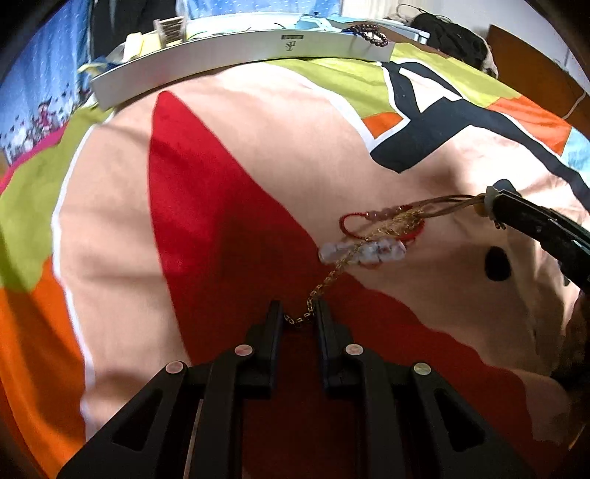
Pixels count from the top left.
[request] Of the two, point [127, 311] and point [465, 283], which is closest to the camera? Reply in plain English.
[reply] Point [127, 311] is closest.
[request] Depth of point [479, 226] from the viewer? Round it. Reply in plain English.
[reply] Its depth is about 15 centimetres.
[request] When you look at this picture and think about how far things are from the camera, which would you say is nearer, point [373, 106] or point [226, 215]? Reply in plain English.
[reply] Point [226, 215] is nearer.
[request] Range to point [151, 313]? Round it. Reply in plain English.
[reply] Close to 10 centimetres.
